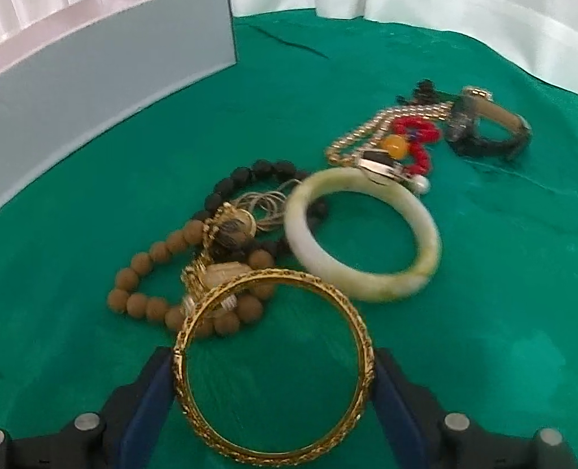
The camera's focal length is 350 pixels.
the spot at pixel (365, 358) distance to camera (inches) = 4
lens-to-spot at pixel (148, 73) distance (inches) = 10
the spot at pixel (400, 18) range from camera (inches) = 16
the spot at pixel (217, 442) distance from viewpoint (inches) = 4
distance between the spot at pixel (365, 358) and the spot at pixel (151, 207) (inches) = 6
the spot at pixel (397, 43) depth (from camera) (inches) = 14
